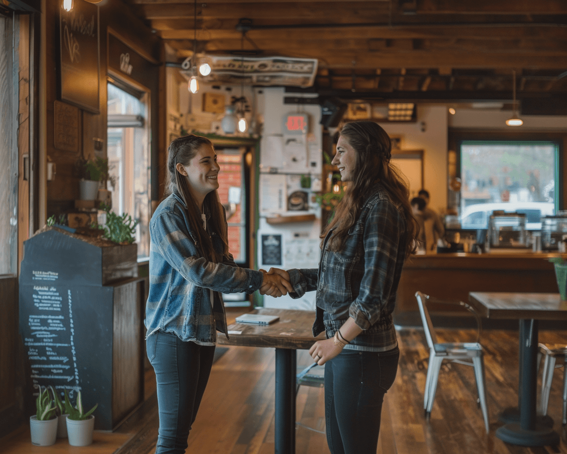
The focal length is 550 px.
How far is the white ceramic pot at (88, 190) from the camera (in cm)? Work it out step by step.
Edge pixels: (89, 180), (89, 200)
Actual size ≈ 15.0 cm
Size in the image = 200 - 180 = 20 px
Distance = focal length × actual size / size in the image = 550 × 15.0 / 20 = 412.5 cm
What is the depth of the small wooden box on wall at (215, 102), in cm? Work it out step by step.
Edge pixels: (202, 102), (225, 102)
Actual size ≈ 30.8 cm
Size in the image = 225 - 202 = 23 px
Distance = focal length × actual size / size in the image = 550 × 30.8 / 23 = 736.5 cm
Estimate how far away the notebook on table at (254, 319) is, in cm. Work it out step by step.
Edge pixels: (235, 318), (276, 321)
Actual size ≈ 20.3 cm
Size in the image = √((276 - 235)² + (321 - 318)²) = 41 px
Distance = focal length × actual size / size in the image = 550 × 20.3 / 41 = 272.3 cm
